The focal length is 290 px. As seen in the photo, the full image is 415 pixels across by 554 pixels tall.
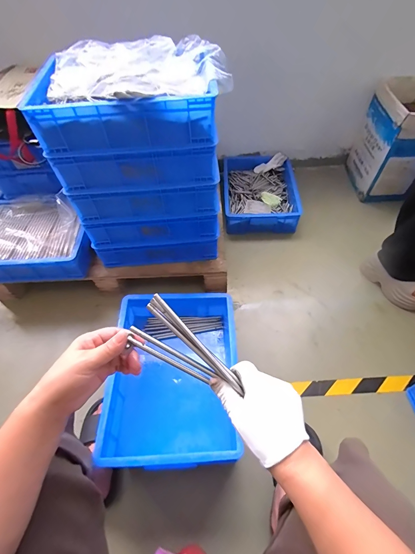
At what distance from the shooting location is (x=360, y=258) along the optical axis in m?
1.094

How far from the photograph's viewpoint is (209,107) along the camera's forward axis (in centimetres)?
61.8

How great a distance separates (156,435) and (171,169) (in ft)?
2.207

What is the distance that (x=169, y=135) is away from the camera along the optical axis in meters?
0.660

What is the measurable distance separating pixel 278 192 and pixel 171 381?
949mm

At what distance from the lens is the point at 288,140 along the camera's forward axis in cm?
146.1

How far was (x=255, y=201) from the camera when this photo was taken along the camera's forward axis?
50.40 inches

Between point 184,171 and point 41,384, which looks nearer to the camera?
point 41,384

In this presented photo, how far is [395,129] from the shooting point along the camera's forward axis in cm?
110.2

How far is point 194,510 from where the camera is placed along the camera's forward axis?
706mm

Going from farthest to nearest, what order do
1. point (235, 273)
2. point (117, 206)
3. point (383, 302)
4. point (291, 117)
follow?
point (291, 117), point (235, 273), point (383, 302), point (117, 206)

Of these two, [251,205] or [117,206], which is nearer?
[117,206]

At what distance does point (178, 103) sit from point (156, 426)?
0.760 metres

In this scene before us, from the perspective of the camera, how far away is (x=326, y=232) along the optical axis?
1223 millimetres

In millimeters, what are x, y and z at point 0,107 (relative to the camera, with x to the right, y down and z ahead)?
(-654, -534, 922)

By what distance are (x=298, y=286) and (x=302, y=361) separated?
27.6 cm

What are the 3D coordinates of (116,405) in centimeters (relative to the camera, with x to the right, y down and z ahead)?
(-21.8, 30.6, 69.7)

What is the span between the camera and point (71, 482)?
40.1 cm

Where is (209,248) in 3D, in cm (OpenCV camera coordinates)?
(0.7, -9.6, 97.7)

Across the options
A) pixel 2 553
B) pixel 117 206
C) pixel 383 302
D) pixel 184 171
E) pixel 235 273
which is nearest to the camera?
pixel 2 553

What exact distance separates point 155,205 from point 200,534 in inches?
32.20

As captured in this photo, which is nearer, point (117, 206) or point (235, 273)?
point (117, 206)

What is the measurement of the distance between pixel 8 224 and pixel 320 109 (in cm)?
142.3
